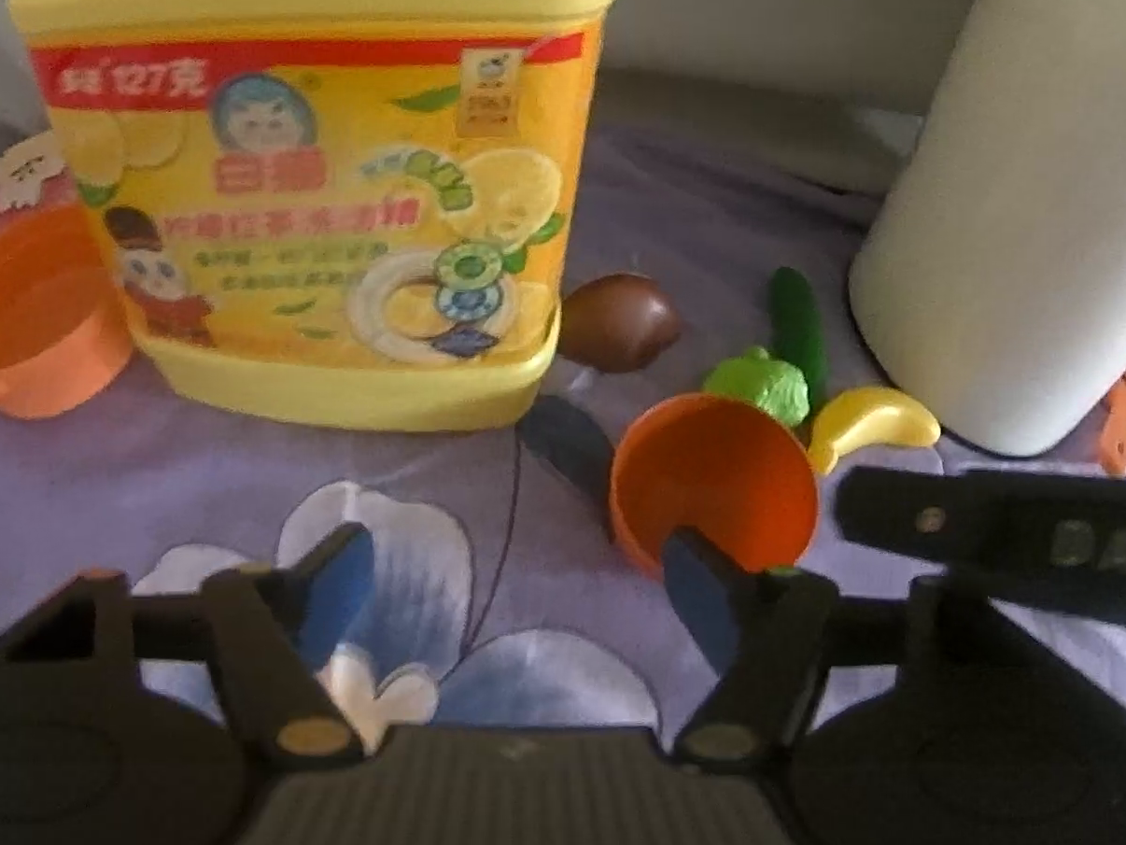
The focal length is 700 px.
the orange bowl at (704, 462)/the brown toy fruit at (621, 319) farther from lens: The brown toy fruit.
point-to-point distance the yellow banana at (854, 420)–the brown toy fruit at (621, 319): 10 cm.
the tall white container at (1082, 167) vs the yellow banana at (854, 420) closest: The tall white container.
true width of the brown toy fruit at (621, 319): 4 cm.
camera depth of the yellow detergent jug at (315, 45): 13 cm.
